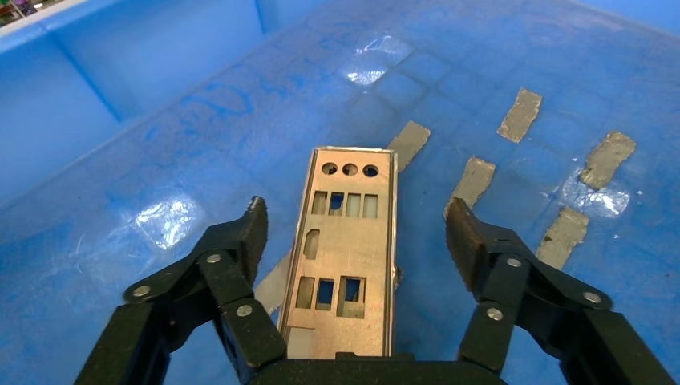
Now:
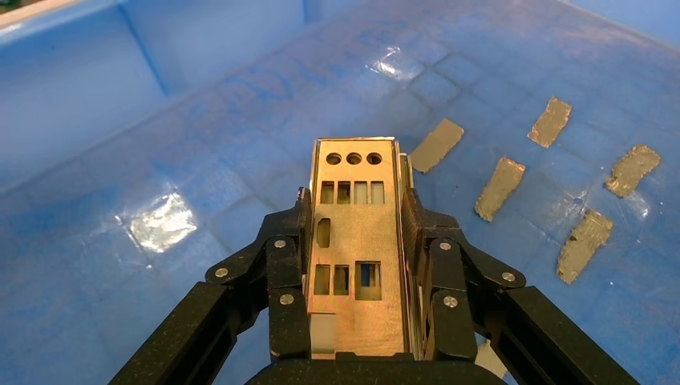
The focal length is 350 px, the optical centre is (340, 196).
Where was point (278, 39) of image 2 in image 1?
[235, 52]
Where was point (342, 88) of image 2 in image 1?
[303, 98]
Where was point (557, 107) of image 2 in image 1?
[527, 98]
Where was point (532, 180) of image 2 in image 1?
[503, 179]
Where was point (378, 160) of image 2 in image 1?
moved
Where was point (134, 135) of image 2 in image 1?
[87, 167]
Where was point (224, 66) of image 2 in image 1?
[180, 85]
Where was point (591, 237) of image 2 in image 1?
[567, 236]
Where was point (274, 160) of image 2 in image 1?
[233, 180]
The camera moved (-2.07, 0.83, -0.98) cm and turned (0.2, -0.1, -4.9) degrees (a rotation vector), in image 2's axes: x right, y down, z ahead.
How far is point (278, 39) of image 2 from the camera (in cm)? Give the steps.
Match in image 1: (235, 52)
Lens distortion: small
Corrected for the turn = (235, 52) rotated by (-0.2, 0.1, 4.9) degrees = (248, 45)
Parallax in x = 248 - 278 = -30 px
Pixels from centre = 248 - 340 = -92 px
Depth = (focal length * move right - pixels from centre * move ahead) / parallax = (350 * (-2.07) - (-92) * (-0.98)) / (-30) = (-724.5 - 90.16) / (-30) = -814.66 / (-30) = 27.2 cm
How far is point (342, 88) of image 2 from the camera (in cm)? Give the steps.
Match in image 1: (303, 98)
Lens distortion: small
Corrected for the turn = (303, 98) rotated by (-0.2, 0.1, 4.9) degrees = (312, 97)
Parallax in x = 312 - 342 = -30 px
Pixels from centre = 312 - 340 = -28 px
Depth = (focal length * move right - pixels from centre * move ahead) / parallax = (350 * (-2.07) - (-28) * (-0.98)) / (-30) = (-724.5 - 27.44) / (-30) = -751.94 / (-30) = 25.1 cm
